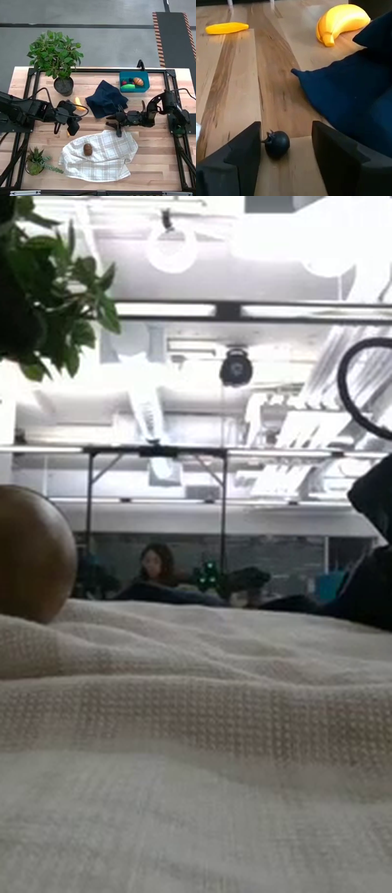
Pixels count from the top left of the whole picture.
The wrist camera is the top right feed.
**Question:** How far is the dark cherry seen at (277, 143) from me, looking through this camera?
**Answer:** Approximately 10.0 centimeters.

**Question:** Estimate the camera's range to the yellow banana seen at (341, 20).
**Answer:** Approximately 22.4 centimeters.

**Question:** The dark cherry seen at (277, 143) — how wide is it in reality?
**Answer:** Approximately 1.5 centimeters.

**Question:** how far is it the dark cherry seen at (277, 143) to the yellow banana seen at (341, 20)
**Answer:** Approximately 19.6 centimeters.

